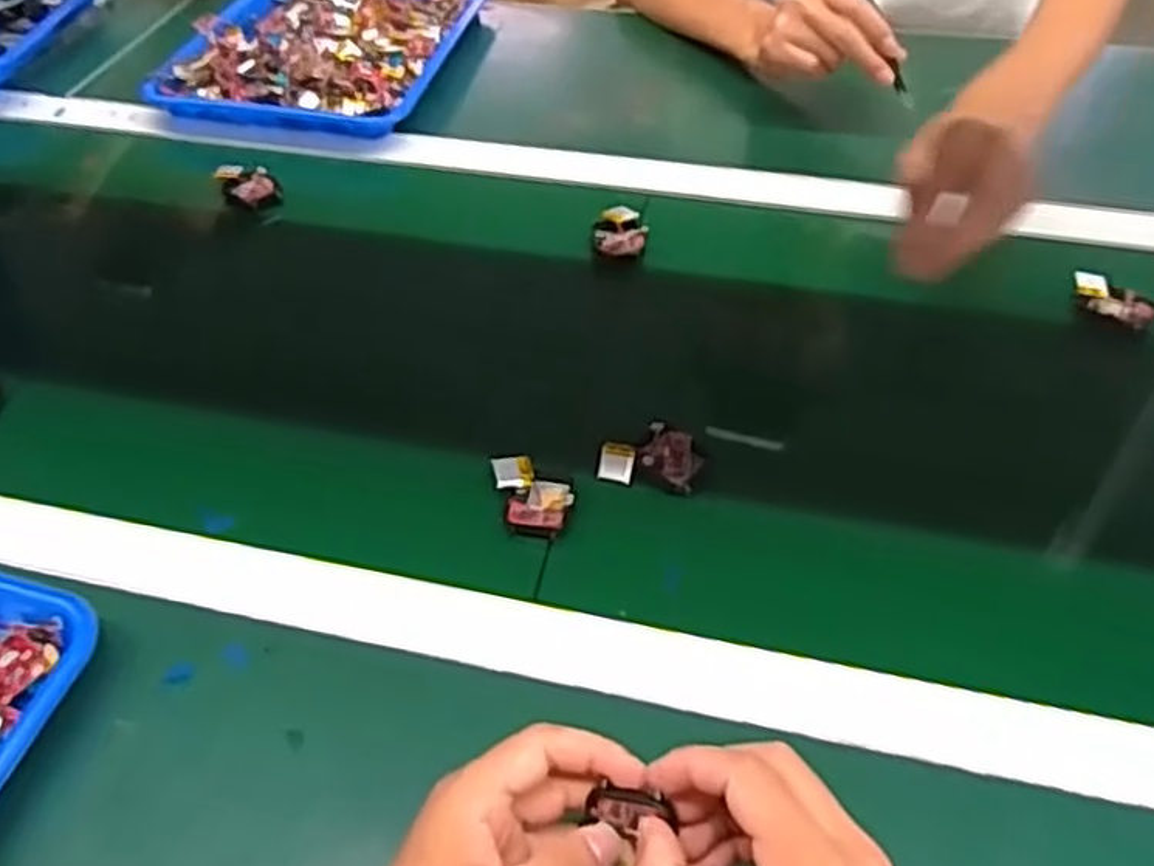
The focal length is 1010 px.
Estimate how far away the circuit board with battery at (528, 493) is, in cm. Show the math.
Opposite edges: (526, 457), (526, 536)
Real size ≈ 4.5 cm
Apparent size = 536 - 457 = 79 px
Depth = focal length · real size / apparent size = 1010 · 4.5 / 79 = 57.5 cm
